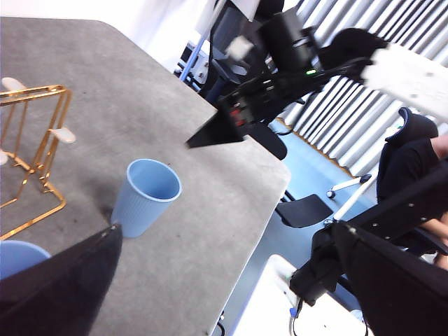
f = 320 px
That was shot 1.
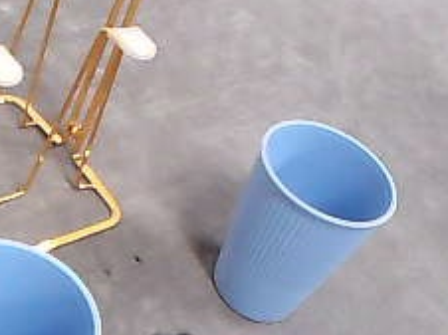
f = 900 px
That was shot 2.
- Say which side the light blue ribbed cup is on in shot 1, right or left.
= left
